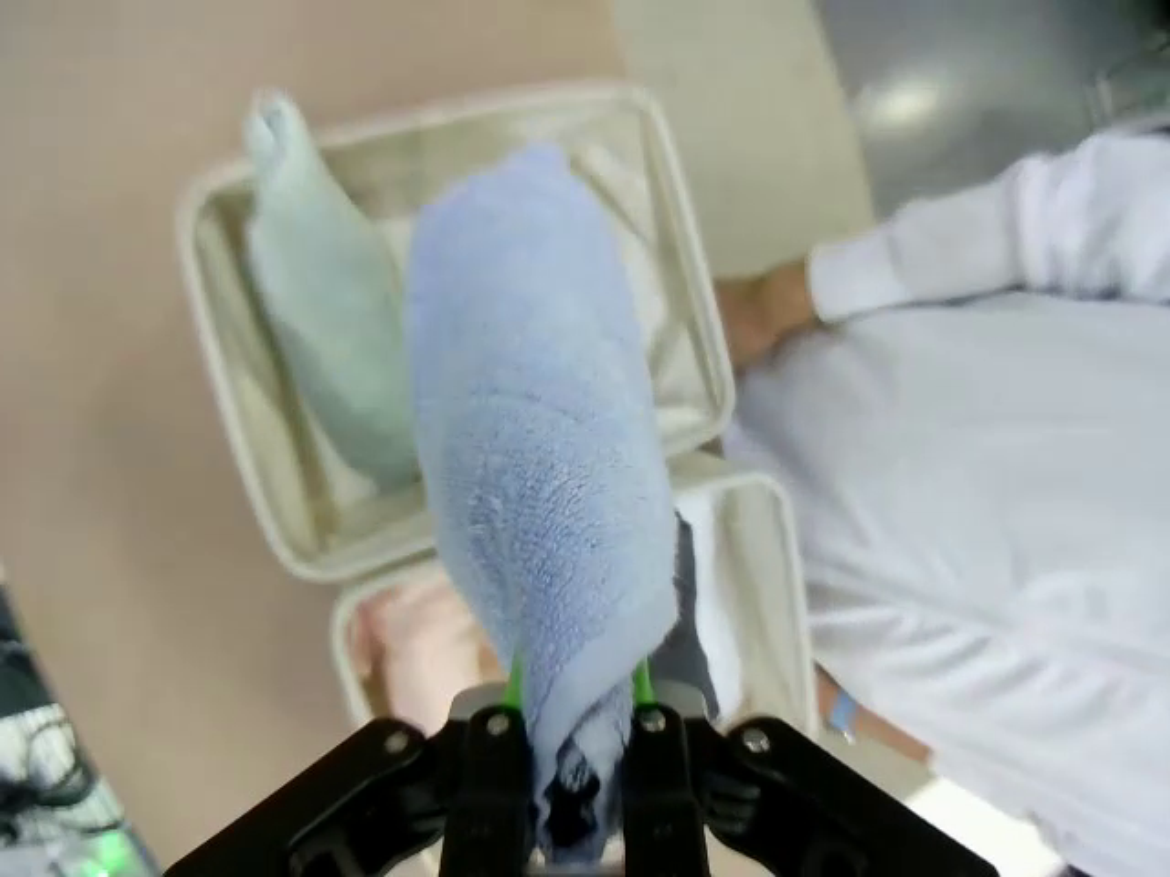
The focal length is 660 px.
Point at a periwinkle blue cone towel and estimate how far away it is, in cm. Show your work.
Location: (542, 461)
Endpoints: (436, 526), (668, 483)
Size in pixels = √((668 - 436)² + (526 - 483)²) = 236 px
Actual size ≈ 4.8 cm
Depth = focal length · actual size / size in pixels = 660 · 4.8 / 236 = 13.4 cm
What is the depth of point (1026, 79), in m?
1.776
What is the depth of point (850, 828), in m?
0.076
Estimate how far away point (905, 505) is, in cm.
39.0
